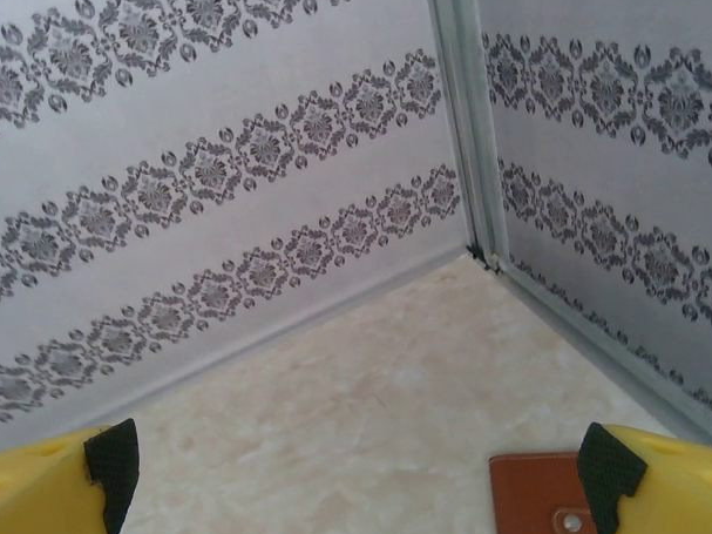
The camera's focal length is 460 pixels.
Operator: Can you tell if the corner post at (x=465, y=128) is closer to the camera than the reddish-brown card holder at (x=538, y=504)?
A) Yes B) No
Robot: B
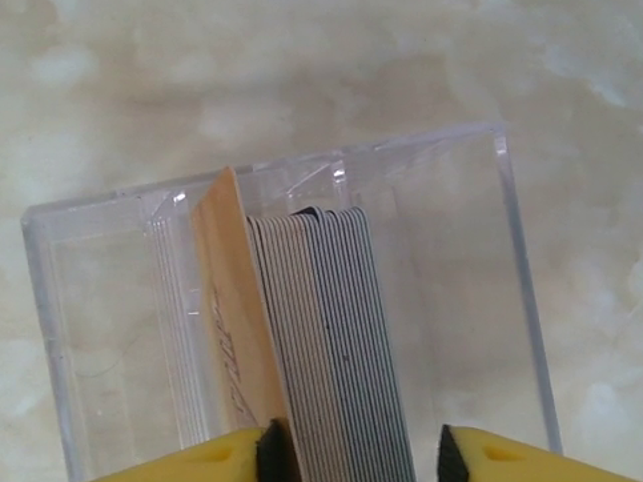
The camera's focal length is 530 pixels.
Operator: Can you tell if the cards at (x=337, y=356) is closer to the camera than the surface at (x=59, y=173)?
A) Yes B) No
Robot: A
